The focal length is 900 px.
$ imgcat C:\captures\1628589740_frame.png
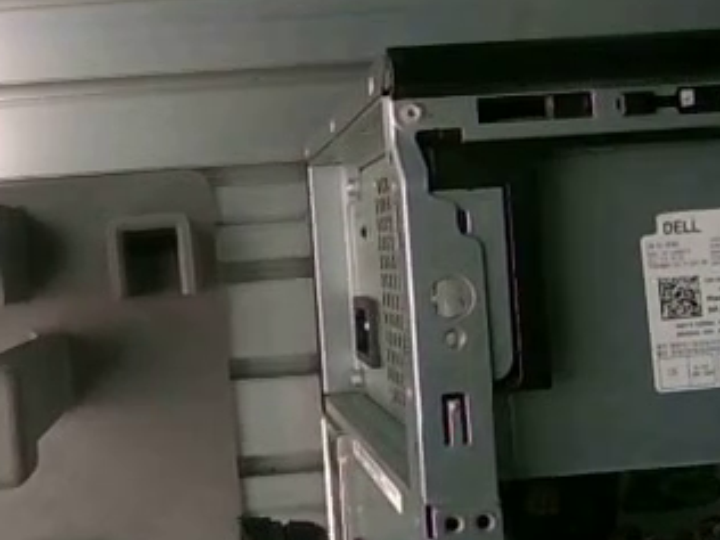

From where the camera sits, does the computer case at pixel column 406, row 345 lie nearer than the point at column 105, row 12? Yes
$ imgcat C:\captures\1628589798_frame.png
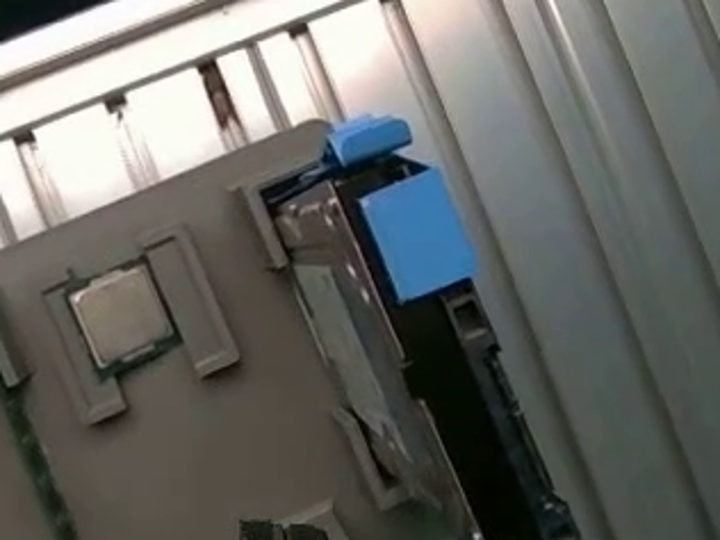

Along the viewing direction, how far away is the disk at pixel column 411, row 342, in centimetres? Around 21.5 centimetres
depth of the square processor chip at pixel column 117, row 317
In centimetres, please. Around 33.7 centimetres
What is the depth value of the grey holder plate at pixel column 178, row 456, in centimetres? Around 35.0 centimetres
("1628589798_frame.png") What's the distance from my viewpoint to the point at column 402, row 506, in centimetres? Around 36.7 centimetres
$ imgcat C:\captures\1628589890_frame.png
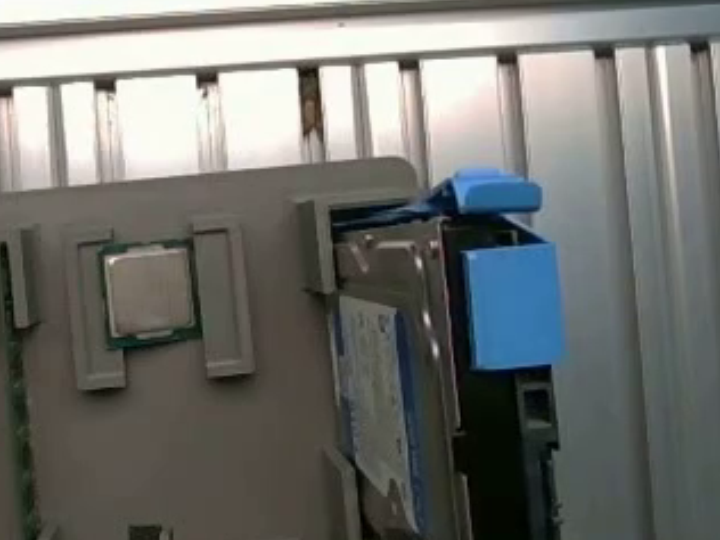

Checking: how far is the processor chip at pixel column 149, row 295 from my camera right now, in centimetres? Around 32.5 centimetres
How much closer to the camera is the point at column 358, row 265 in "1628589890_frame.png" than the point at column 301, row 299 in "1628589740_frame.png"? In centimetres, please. 9.3 centimetres
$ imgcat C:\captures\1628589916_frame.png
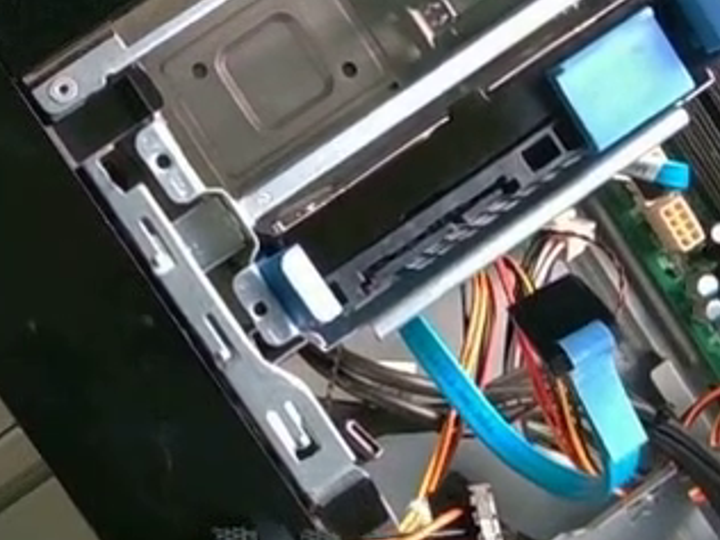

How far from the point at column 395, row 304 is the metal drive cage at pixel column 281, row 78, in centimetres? Around 16.0 centimetres
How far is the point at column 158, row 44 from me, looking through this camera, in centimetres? Around 16.8 centimetres
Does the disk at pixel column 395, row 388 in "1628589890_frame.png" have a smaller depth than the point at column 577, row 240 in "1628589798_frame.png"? Yes
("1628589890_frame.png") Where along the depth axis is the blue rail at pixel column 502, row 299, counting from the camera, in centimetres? Around 20.0 centimetres
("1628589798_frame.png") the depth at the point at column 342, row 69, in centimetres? Around 36.9 centimetres
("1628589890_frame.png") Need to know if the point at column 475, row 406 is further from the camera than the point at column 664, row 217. No
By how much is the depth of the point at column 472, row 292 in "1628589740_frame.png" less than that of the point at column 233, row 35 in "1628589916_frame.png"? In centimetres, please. 12.5 centimetres
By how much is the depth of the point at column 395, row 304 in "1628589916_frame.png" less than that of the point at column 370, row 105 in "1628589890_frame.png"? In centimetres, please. 15.5 centimetres
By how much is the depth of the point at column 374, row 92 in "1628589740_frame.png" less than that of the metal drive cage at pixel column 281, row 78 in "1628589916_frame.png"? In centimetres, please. 11.9 centimetres
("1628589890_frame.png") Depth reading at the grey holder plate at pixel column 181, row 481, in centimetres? Around 33.7 centimetres
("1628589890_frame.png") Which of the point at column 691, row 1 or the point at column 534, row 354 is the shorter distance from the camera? The point at column 534, row 354
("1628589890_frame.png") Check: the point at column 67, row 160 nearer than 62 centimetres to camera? Yes
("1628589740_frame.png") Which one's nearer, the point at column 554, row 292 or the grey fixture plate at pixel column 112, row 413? The point at column 554, row 292
